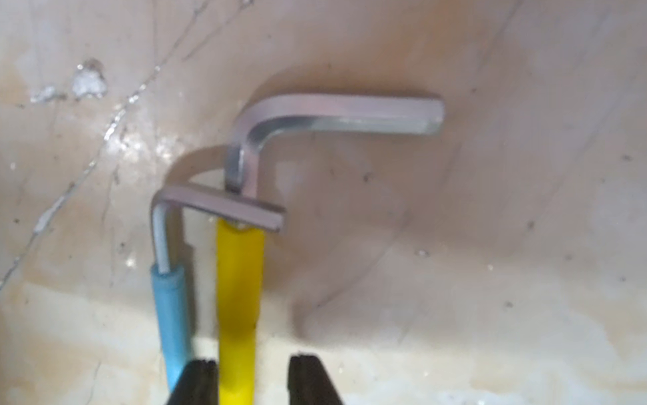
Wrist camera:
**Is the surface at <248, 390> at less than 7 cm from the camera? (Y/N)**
N.

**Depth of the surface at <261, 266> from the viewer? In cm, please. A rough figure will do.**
That's 9 cm.

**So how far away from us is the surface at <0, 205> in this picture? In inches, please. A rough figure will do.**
Somewhere near 3 in.

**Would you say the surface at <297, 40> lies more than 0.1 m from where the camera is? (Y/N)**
N.

